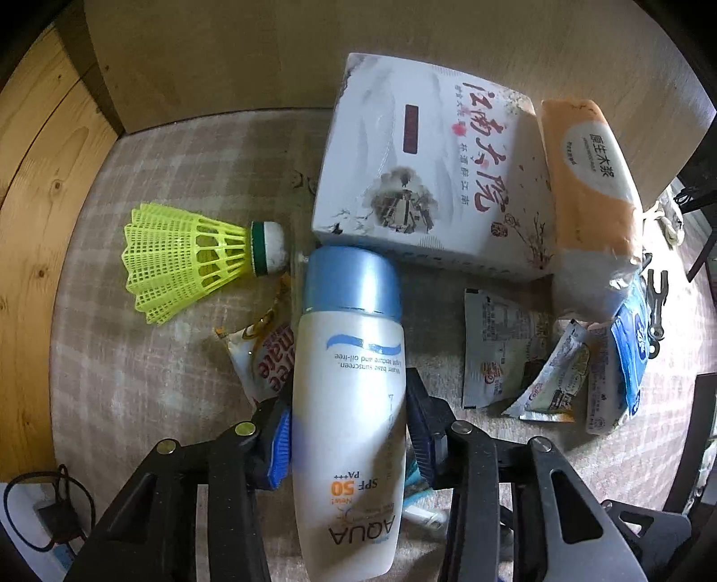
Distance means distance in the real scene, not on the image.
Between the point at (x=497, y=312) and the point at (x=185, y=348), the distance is 158 mm.
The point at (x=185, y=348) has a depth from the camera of 118 mm.
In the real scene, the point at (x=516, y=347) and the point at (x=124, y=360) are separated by 216 mm, point to point.
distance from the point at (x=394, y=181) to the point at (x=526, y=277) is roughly 79 mm
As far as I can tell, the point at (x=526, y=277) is 117 mm from the camera.
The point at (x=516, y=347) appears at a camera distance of 123 mm.
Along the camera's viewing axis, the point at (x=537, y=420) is 116 mm out.
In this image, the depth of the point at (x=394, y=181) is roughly 105 mm.
